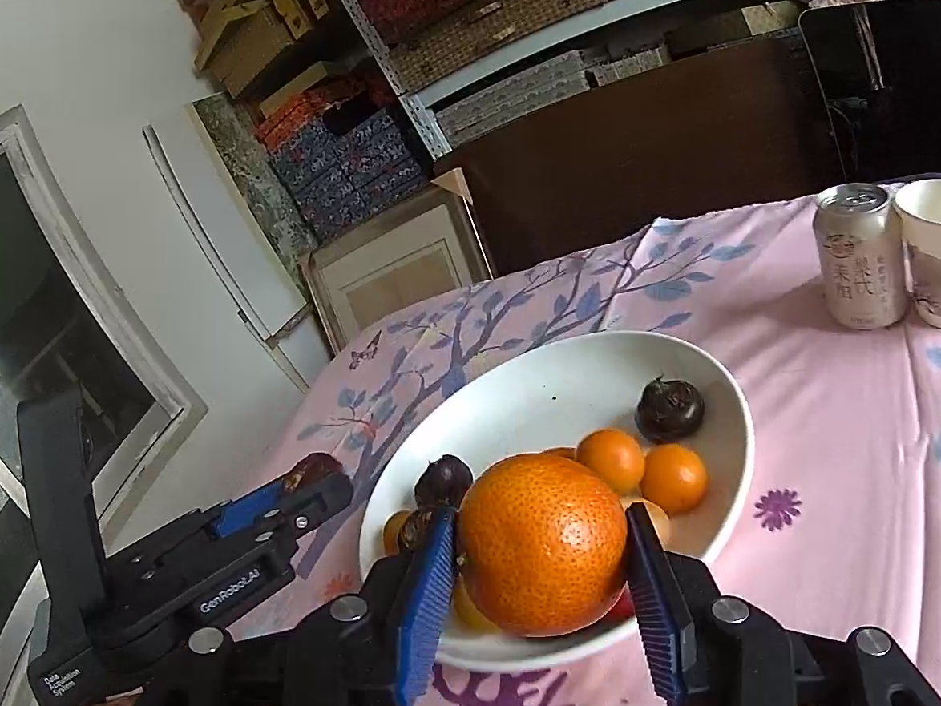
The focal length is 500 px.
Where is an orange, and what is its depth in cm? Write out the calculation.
Pixel: (540, 526)
Edges: (459, 545), (624, 545)
Apparent size = 624 - 459 = 165 px
Real size ≈ 3.7 cm
Depth = focal length * real size / apparent size = 500 * 3.7 / 165 = 11.2 cm
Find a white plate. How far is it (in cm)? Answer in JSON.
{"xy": [567, 389], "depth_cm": 38.4}
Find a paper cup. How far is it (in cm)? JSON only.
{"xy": [937, 241], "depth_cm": 21.5}
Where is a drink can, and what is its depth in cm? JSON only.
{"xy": [857, 223], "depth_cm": 24.9}
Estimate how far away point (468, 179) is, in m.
1.152
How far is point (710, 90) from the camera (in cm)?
84.6
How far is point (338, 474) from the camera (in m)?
0.224
